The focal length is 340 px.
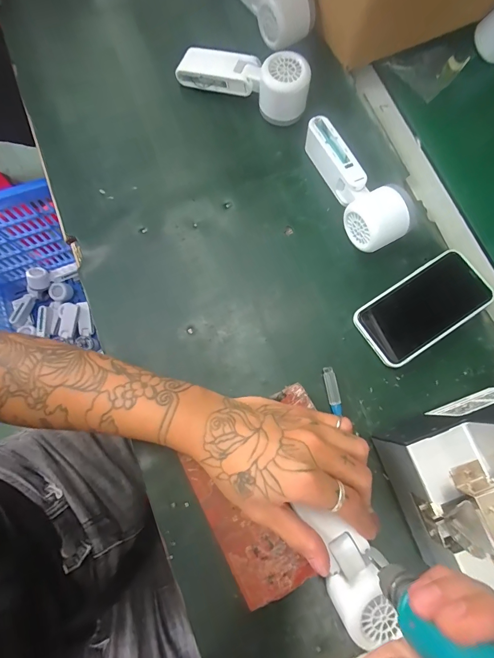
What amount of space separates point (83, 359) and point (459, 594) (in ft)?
0.977

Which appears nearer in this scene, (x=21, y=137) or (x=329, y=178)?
(x=329, y=178)

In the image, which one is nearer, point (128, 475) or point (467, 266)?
point (467, 266)

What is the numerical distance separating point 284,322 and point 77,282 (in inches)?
36.63

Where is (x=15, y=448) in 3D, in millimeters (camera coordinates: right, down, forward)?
(-318, 164, 466)

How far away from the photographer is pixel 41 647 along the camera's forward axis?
0.314 metres

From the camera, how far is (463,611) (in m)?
0.155

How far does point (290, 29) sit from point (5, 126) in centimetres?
59.1

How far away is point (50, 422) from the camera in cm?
28.8

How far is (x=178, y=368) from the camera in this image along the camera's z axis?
1.161 feet

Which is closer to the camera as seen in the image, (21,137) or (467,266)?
(467,266)

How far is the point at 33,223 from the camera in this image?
0.870 meters

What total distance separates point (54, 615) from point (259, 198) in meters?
0.490

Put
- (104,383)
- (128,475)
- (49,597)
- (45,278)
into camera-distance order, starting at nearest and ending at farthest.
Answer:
(104,383) → (49,597) → (128,475) → (45,278)

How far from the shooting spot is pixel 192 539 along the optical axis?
1.051ft

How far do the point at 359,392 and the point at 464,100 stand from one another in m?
0.501

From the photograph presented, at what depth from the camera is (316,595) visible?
0.318m

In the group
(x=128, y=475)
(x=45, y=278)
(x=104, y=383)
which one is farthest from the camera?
(x=45, y=278)

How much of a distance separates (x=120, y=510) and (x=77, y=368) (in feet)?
0.926

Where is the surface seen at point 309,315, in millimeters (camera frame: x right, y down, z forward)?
(72, -15, 386)

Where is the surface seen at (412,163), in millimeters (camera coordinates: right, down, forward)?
(205, -206, 422)

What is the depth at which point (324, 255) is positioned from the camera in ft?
1.302

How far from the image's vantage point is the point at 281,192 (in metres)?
0.405
